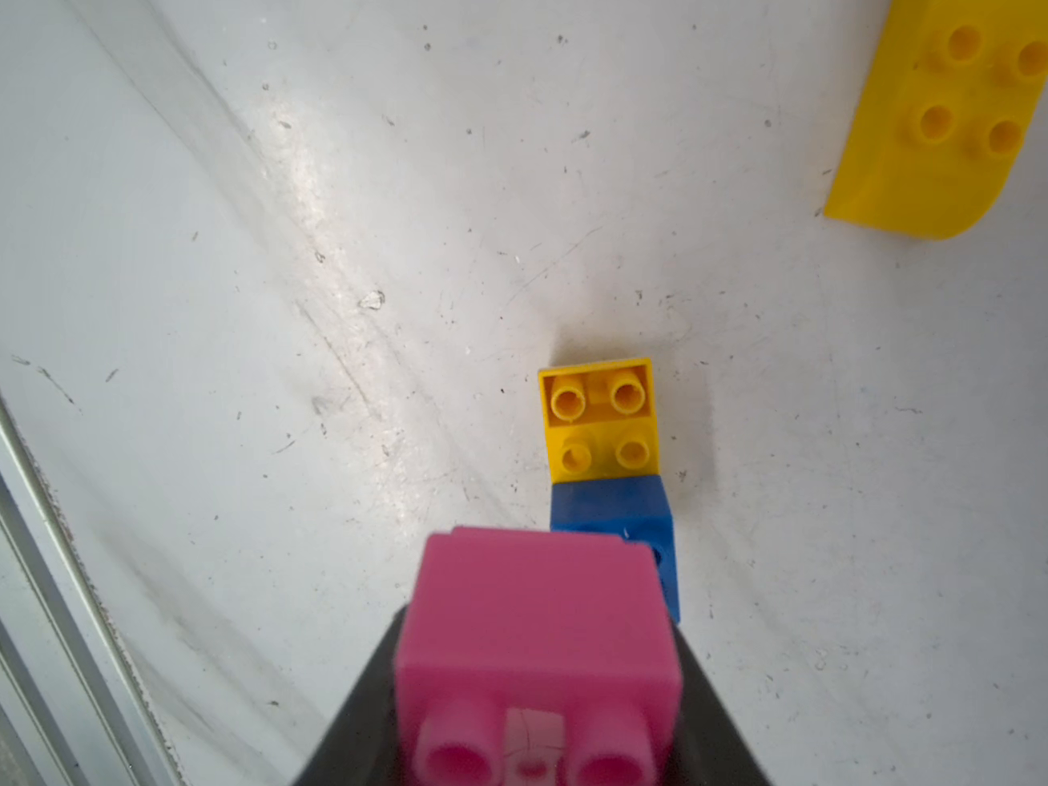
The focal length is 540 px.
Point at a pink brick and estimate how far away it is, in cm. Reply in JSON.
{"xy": [534, 623], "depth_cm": 6.9}
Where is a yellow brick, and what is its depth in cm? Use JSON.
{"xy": [977, 16], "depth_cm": 12.5}
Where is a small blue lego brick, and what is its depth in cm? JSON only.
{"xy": [614, 507], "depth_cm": 14.3}
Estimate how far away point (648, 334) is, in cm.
16.5
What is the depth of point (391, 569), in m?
0.190
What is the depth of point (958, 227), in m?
0.140
